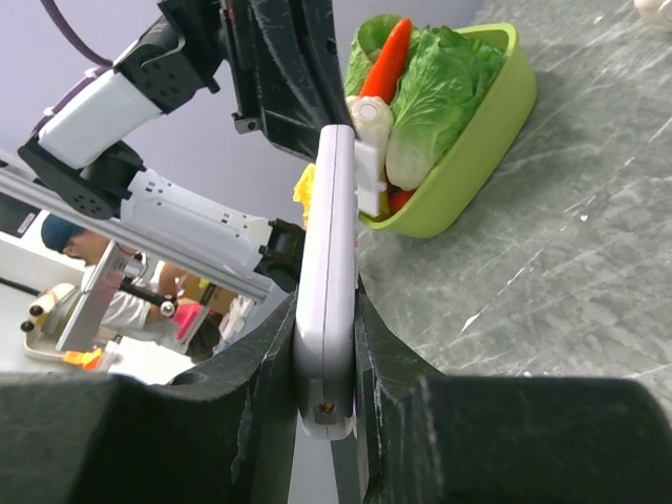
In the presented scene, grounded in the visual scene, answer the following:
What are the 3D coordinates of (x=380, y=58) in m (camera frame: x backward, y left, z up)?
(-0.437, -0.039, 0.203)

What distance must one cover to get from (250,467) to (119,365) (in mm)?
3042

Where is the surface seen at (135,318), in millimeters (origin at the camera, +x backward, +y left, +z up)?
(-1514, 766, -254)

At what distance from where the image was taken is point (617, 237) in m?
0.317

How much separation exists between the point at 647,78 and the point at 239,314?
0.923m

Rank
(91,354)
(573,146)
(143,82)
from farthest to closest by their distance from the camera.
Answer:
(91,354) → (573,146) → (143,82)

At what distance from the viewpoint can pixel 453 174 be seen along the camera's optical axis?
44.5cm

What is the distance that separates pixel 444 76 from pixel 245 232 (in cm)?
33.7

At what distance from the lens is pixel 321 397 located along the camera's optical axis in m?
0.111

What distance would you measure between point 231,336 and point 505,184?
2.672 ft

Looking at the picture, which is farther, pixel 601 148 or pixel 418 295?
pixel 418 295

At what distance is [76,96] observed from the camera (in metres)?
0.428

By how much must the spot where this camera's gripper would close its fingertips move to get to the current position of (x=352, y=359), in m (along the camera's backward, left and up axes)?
(0.038, -0.008, -0.011)

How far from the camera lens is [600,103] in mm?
393

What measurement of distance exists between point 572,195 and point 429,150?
0.141 m

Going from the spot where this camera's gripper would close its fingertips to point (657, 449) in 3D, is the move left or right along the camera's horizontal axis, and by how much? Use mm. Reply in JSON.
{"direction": "right", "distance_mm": 29}

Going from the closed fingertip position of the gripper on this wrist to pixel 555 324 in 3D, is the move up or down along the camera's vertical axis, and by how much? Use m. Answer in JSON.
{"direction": "down", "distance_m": 0.042}

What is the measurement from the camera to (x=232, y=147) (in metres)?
0.821

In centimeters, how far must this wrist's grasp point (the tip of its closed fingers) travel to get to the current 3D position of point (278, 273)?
45.5

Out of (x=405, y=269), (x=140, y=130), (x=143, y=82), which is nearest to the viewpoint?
(x=143, y=82)

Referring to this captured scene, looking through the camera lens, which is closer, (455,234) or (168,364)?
(455,234)

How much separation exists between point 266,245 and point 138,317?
116.0 cm

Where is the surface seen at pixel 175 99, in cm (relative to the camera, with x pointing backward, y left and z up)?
(-37.3, 15.3, 13.7)

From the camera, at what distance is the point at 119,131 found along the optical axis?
433mm

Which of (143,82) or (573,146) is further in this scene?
(573,146)

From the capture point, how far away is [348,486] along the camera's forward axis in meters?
0.440

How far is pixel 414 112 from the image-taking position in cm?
41.1
